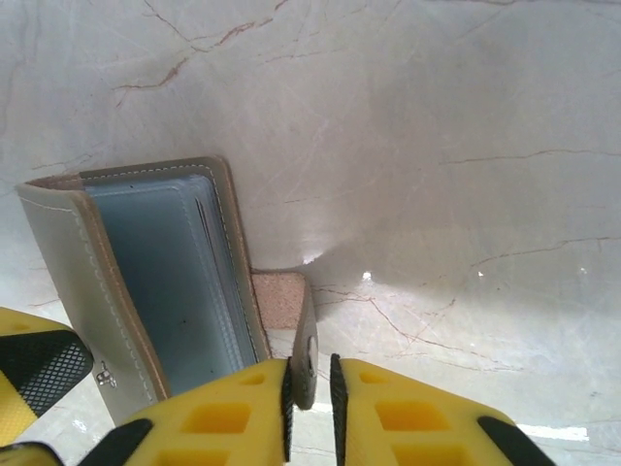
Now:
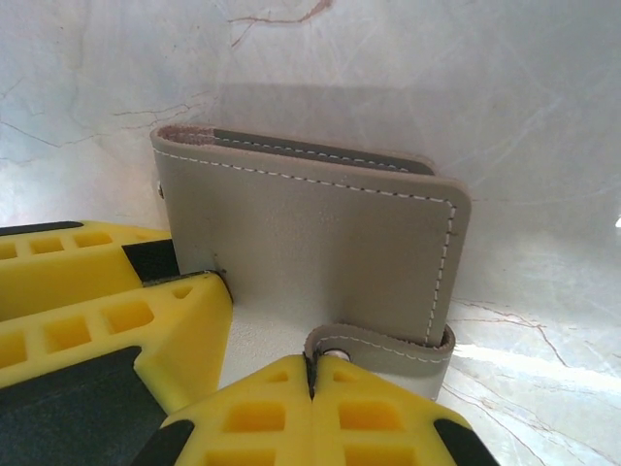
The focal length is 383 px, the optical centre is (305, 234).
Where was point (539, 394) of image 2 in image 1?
[390, 364]
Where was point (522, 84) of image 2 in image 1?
[304, 113]
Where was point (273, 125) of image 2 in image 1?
[152, 162]
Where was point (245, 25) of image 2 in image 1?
[124, 91]
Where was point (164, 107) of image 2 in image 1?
[71, 157]
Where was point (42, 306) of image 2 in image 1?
out of view
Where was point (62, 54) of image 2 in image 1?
out of view
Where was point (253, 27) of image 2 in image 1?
[129, 92]
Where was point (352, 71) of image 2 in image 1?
[199, 116]
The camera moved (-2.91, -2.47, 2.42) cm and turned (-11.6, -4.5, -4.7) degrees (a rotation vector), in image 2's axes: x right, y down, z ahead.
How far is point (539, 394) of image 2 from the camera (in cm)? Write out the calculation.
Match in image 1: (390, 364)
Lens distortion: small
With the camera's turn undone = (390, 364) rotated by (11.6, 4.5, 4.7) degrees = (410, 291)
Parallax in x = 410 - 539 = -129 px
Pixels from centre = 410 - 305 = 105 px
Depth = (focal length * move right - pixels from centre * move ahead) / parallax = (383 * (-2.91) - 105 * 2.42) / (-129) = (-1114.53 - 254.1) / (-129) = -1368.63 / (-129) = 10.6 cm
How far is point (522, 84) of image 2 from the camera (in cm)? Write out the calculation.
Match in image 1: (304, 113)
Lens distortion: small
With the camera's turn undone = (304, 113) rotated by (11.6, 4.5, 4.7) degrees = (350, 22)
Parallax in x = 350 - 522 = -172 px
Pixels from centre = 350 - 305 = 45 px
Depth = (focal length * move right - pixels from centre * move ahead) / parallax = (383 * (-2.91) - 45 * 2.42) / (-172) = (-1114.53 - 108.9) / (-172) = -1223.43 / (-172) = 7.1 cm
